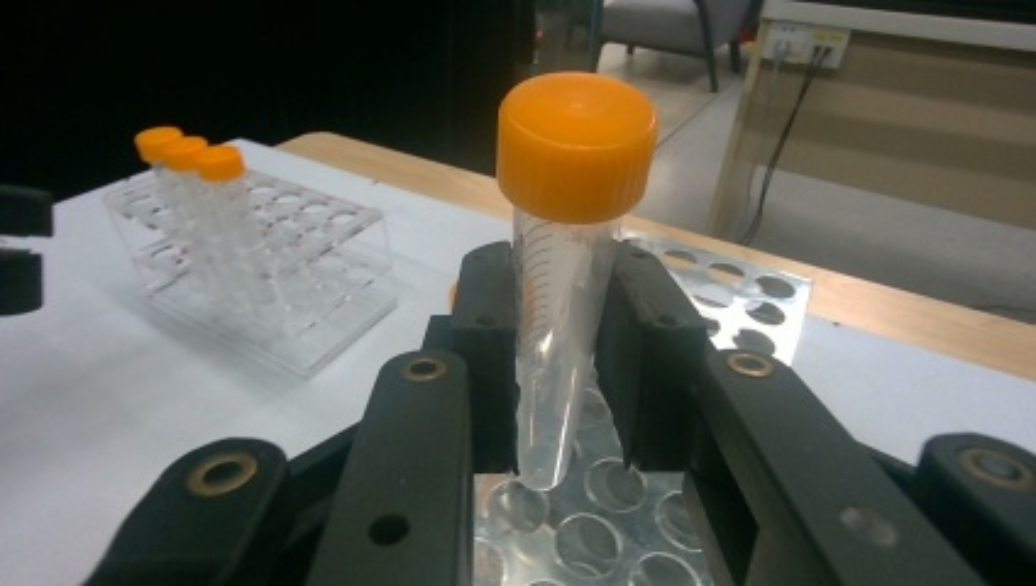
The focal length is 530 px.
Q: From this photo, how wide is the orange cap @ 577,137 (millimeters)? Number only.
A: 18
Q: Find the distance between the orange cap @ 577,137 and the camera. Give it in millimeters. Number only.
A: 59
